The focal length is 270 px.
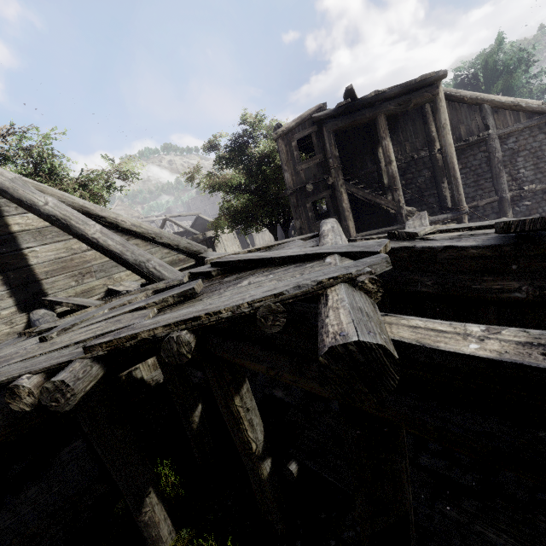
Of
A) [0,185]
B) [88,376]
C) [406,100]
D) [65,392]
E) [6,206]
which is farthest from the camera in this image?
[406,100]

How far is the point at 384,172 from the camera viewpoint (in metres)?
13.8

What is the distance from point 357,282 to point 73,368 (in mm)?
2149

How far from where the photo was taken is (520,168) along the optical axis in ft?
41.7

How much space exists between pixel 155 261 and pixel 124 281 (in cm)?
267

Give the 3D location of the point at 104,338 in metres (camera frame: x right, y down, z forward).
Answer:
(-1.34, 0.52, 2.18)

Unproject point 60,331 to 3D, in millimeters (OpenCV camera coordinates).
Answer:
(-2211, 610, 2848)

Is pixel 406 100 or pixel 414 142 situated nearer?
pixel 406 100

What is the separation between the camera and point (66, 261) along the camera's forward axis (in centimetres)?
625

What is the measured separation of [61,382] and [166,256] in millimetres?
6324

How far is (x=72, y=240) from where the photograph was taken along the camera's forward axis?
632cm

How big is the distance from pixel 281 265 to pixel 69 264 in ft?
18.5

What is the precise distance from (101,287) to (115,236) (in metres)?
2.50

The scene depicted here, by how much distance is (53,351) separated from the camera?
2.44 m

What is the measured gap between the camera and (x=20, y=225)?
5.73 metres

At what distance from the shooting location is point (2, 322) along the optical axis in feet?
17.9

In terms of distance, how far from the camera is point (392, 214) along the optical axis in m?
14.1

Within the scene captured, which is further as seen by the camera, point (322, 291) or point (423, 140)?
point (423, 140)

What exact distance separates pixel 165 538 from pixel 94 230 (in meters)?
6.13

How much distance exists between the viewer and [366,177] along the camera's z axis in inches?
555

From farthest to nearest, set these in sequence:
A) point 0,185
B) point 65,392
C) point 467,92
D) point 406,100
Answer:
point 467,92 → point 406,100 → point 0,185 → point 65,392

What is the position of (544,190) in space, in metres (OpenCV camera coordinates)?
(12.64, -3.83, 12.70)

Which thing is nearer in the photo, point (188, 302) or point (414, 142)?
point (188, 302)
